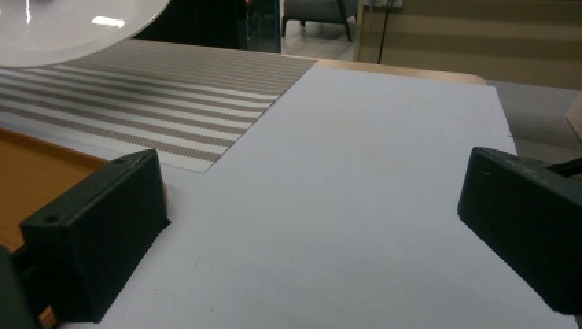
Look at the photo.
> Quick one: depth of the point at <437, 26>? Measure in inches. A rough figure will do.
51in.
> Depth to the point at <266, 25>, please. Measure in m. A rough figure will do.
1.88m.
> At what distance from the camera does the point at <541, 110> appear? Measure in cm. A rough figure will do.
187cm.
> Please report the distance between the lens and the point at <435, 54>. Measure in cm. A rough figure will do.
135cm.
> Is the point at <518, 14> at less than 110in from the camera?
Yes.
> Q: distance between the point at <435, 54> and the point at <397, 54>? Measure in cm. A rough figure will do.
17cm.
